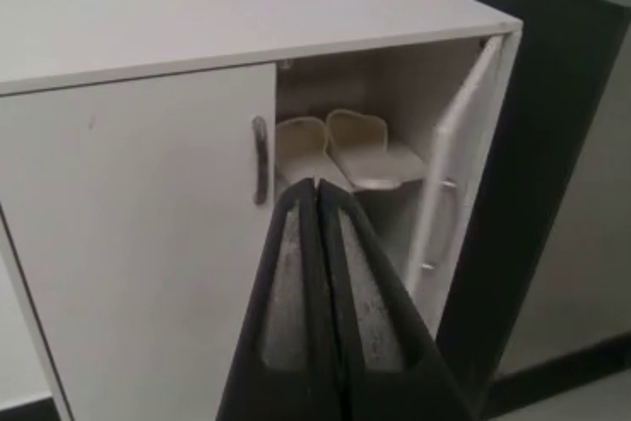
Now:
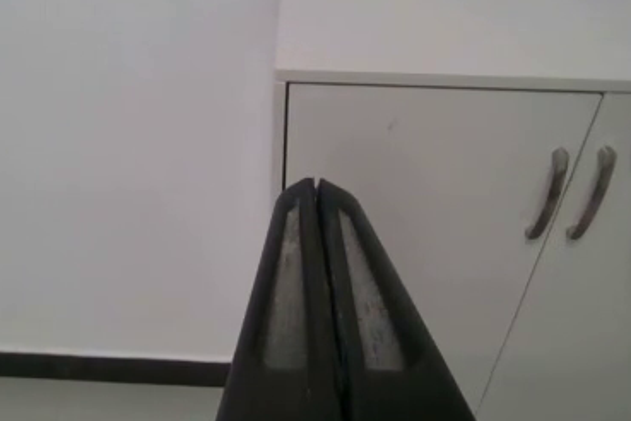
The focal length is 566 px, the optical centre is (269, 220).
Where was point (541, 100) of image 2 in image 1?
[224, 76]
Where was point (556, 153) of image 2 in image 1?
[254, 122]
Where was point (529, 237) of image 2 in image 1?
[257, 203]
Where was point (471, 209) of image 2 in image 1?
[197, 190]
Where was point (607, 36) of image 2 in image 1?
[286, 11]
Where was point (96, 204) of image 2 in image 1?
out of view
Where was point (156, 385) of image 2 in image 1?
out of view
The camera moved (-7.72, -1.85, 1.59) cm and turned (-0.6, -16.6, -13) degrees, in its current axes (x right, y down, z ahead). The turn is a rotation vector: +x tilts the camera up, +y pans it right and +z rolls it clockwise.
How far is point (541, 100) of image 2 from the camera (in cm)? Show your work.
Same point in image 1: (224, 76)
Lens distortion: small
With the camera's turn undone = (224, 76) rotated by (0.6, 16.6, 13) degrees = (424, 78)
Parallax in x = 424 - 541 = -117 px
Pixels from centre = 424 - 269 = 155 px
Depth = (focal length * move right - pixels from centre * move ahead) / parallax = (566 * (-7.72) - 155 * 1.59) / (-117) = (-4369.52 - 246.45) / (-117) = -4615.97 / (-117) = 39.5 cm
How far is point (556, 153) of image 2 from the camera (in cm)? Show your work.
Same point in image 1: (254, 122)
Lens distortion: small
With the camera's turn undone = (254, 122) rotated by (0.6, 16.6, 13) degrees = (445, 130)
Parallax in x = 445 - 556 = -111 px
Pixels from centre = 445 - 269 = 176 px
Depth = (focal length * move right - pixels from centre * move ahead) / parallax = (566 * (-7.72) - 176 * 1.59) / (-111) = (-4369.52 - 279.84) / (-111) = -4649.36 / (-111) = 41.9 cm
